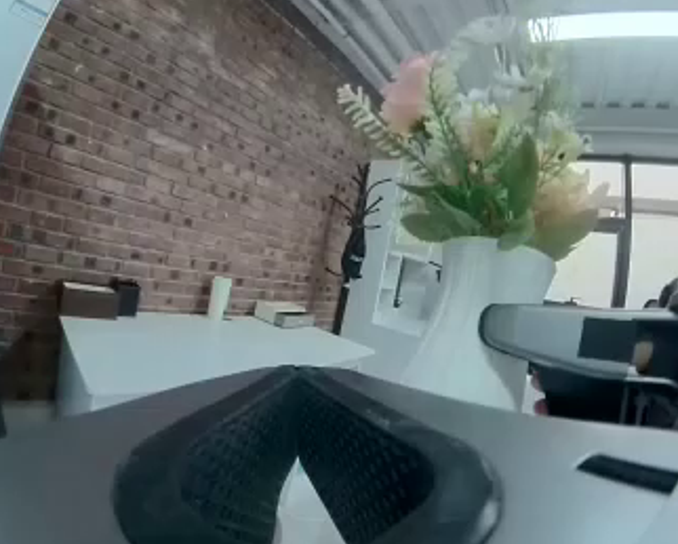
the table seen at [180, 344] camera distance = 94 centimetres
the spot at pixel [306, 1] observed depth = 146 centimetres
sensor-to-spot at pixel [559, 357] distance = 14 centimetres
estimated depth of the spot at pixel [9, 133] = 60 centimetres
